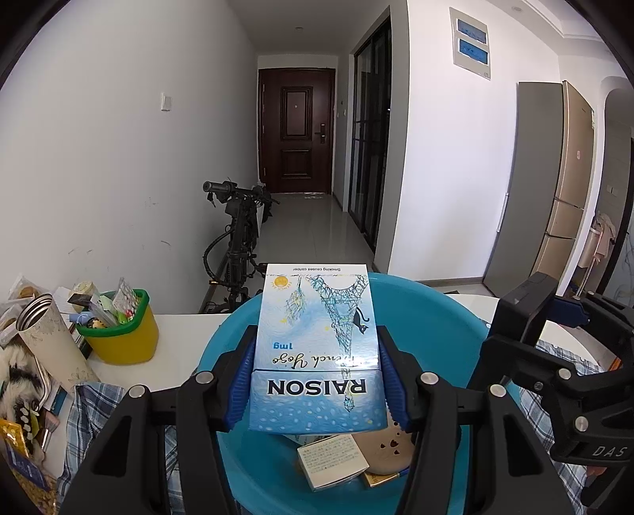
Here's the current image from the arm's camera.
Say which is nearer to the lens: pixel 288,186 or pixel 502,230.
pixel 502,230
Tell me how far into the scene pixel 121,173 sits, measured from the camera.
2.0 feet
Are the camera and pixel 322,395 separated by more than 0.6 feet?
no
So how far away from us is pixel 190,164 in this picture?
4.0 feet
depth from camera for pixel 228,143
6.4 feet
